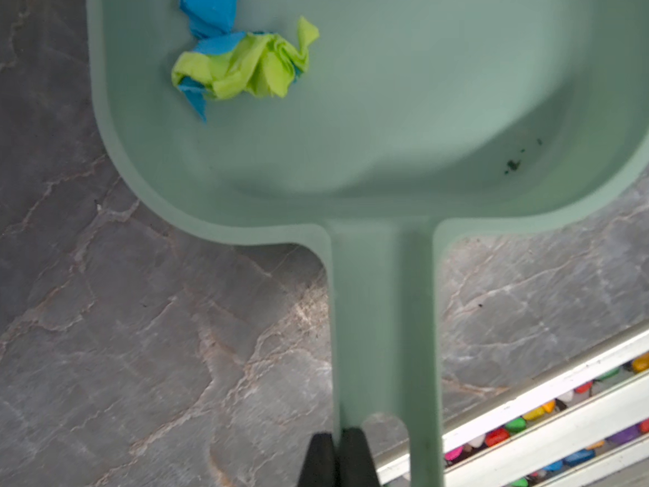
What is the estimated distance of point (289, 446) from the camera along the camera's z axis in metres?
0.17

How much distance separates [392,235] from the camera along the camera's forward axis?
0.315ft

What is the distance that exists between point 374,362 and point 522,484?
0.453ft

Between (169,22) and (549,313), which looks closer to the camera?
(169,22)

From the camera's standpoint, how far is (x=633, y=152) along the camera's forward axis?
8.5 cm

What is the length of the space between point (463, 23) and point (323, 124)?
51 millimetres

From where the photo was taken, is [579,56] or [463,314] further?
[463,314]

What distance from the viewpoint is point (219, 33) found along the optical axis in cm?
11.1

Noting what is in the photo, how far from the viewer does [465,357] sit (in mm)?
153

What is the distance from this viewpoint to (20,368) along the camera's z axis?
6.48 inches

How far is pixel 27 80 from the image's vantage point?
129mm

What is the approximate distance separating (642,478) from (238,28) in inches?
9.40

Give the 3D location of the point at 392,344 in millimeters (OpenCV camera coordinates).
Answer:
(18, 24, 97)

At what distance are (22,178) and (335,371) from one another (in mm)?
133

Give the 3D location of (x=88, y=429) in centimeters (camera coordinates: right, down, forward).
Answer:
(-10.8, 7.9, 17.3)

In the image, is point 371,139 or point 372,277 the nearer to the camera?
point 372,277

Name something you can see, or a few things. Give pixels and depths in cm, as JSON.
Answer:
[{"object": "dustpan", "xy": [453, 104], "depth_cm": 11.8}]

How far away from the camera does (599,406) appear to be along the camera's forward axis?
161mm
